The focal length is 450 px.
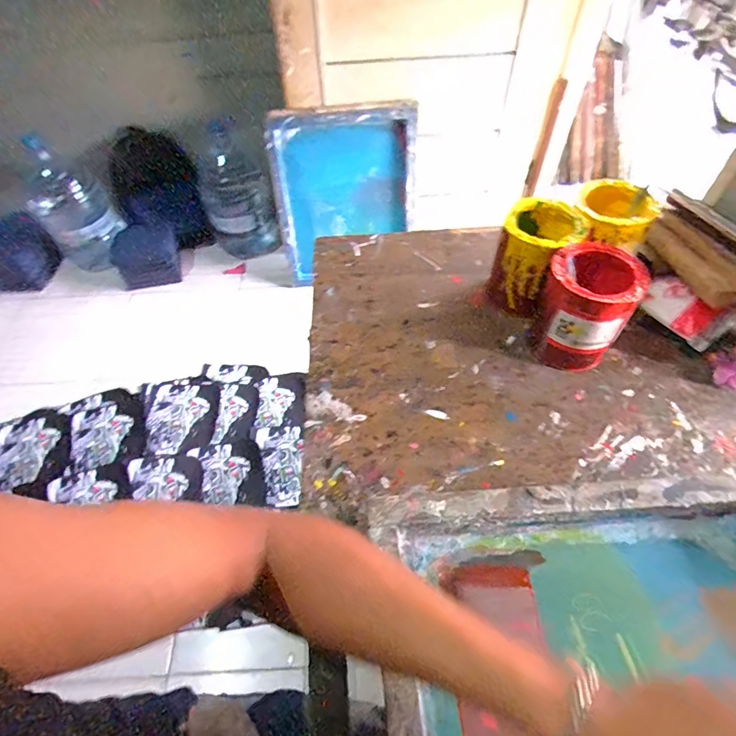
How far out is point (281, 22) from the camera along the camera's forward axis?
3.913 feet

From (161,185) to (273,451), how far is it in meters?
1.060

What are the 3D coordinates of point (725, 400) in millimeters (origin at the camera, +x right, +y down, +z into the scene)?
(468, 43, 585)

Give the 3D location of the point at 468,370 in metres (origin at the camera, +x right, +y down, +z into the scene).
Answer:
(0.142, 0.004, 0.631)

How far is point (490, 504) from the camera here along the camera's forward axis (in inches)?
18.70

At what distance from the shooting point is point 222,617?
1017 mm

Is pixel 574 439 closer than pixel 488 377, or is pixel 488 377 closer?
pixel 574 439

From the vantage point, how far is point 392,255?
2.600ft

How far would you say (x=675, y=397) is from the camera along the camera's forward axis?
59.6 cm

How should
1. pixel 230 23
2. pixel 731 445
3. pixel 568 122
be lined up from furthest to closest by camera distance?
pixel 568 122, pixel 230 23, pixel 731 445

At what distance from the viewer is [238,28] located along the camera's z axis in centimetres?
128.7

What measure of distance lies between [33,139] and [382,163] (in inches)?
43.00

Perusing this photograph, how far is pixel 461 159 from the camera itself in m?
1.483

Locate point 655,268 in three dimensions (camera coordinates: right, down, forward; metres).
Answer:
(0.455, -0.157, 0.707)

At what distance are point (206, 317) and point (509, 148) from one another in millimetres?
1245

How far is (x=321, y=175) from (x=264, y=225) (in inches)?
14.22

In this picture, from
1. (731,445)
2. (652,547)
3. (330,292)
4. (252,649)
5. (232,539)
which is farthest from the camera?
(252,649)

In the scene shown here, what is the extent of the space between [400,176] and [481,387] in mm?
1087

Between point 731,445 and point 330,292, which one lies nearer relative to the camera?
point 731,445

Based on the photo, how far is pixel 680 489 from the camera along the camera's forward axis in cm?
48.3

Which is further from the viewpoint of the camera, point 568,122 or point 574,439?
point 568,122

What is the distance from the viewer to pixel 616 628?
1.432 feet

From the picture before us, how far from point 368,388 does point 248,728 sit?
388 mm
